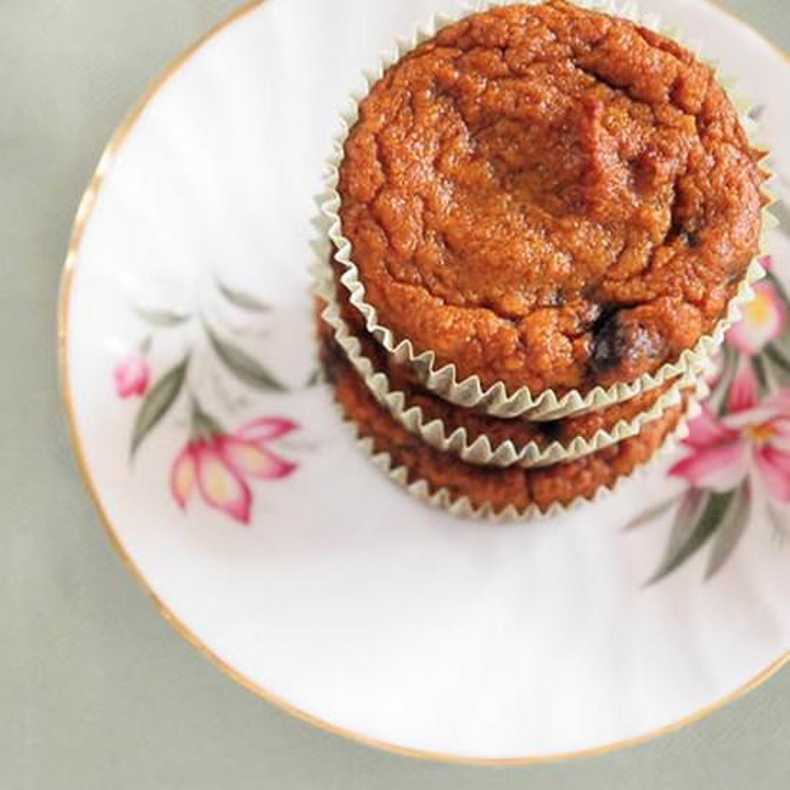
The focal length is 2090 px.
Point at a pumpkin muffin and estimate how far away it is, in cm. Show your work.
Location: (489, 477)
Opposite edges: (348, 420), (632, 471)
Size in the image = sqrt((632 - 348)^2 + (471 - 420)^2) = 289 px
Real size ≈ 5.3 cm
Depth = focal length * real size / size in the image = 2090 * 5.3 / 289 = 38.3 cm
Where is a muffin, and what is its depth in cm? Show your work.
Location: (474, 423)
Opposite edges: (325, 351), (635, 434)
Size in the image = sqrt((635 - 325)^2 + (434 - 351)^2) = 321 px
Real size ≈ 5.5 cm
Depth = focal length * real size / size in the image = 2090 * 5.5 / 321 = 35.8 cm
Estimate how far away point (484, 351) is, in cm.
33.2
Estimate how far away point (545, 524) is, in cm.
38.7
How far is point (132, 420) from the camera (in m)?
0.38
